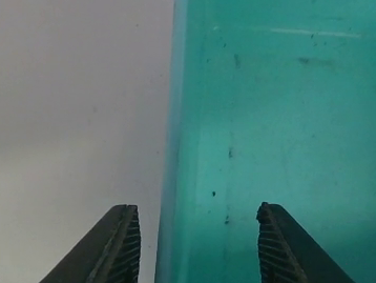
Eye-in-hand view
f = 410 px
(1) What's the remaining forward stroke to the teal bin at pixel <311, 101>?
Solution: About 7 cm
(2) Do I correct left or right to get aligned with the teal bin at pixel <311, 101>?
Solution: Right
